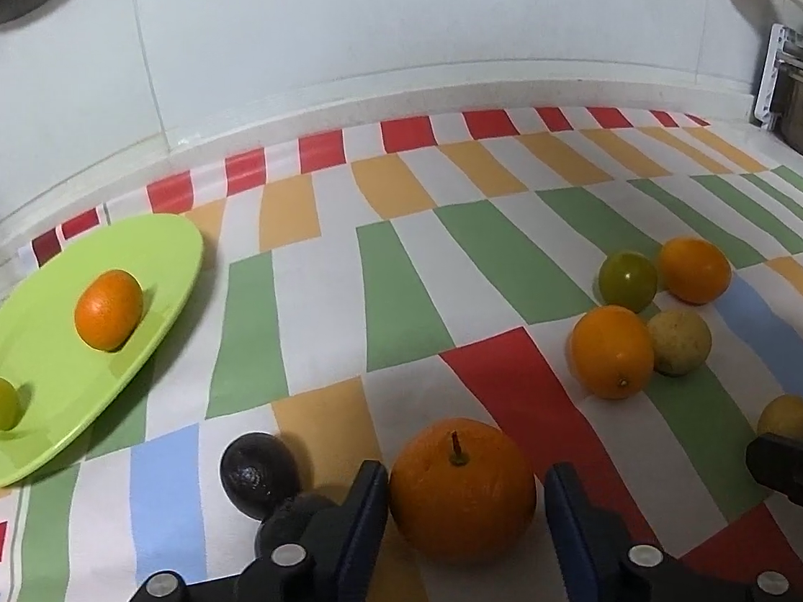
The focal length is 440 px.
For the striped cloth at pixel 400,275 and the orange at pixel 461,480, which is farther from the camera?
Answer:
the striped cloth
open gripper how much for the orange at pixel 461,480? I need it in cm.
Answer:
approx. 3.8 cm
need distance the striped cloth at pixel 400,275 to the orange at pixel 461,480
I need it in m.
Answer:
approx. 0.134 m
